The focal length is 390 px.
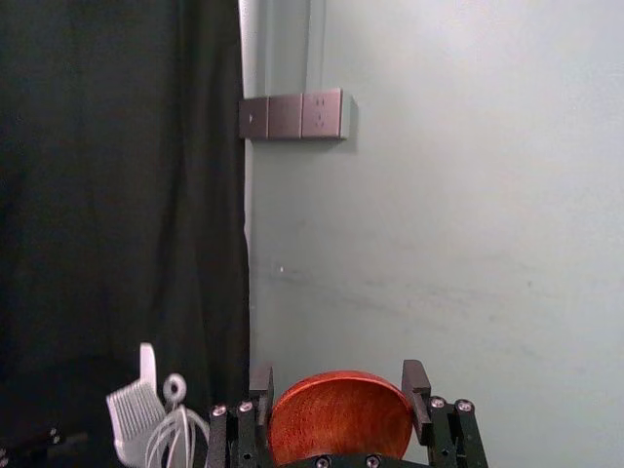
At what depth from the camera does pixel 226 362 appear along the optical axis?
91.9cm

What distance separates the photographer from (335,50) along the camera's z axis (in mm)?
745

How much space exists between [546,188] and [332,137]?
0.377 meters

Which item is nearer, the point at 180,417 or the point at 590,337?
the point at 180,417

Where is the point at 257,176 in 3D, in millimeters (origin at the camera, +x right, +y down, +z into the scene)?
(-124, -134, 893)

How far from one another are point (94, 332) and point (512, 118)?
2.869ft

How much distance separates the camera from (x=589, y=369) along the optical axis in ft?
1.892

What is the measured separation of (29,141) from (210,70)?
36.6 centimetres

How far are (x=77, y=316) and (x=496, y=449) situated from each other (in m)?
0.824

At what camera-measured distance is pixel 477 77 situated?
0.613 m

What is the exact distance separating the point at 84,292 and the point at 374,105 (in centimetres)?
67.4

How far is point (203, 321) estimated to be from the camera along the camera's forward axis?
91.0 centimetres

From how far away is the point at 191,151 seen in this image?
0.829 metres

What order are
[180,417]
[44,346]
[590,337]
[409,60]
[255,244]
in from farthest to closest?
[255,244]
[44,346]
[409,60]
[590,337]
[180,417]

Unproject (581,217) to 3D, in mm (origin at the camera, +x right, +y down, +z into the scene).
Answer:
(397, -25, 559)

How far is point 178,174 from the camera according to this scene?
823 millimetres

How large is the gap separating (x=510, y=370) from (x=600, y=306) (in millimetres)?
172

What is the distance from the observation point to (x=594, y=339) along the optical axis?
22.40 inches

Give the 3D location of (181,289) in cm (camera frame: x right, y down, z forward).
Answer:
(-29.5, 12.4, 87.3)

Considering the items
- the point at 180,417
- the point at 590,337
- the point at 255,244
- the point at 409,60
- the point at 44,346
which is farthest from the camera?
the point at 255,244

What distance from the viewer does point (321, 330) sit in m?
0.840

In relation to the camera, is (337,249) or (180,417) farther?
(337,249)

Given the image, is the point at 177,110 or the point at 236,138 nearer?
the point at 177,110
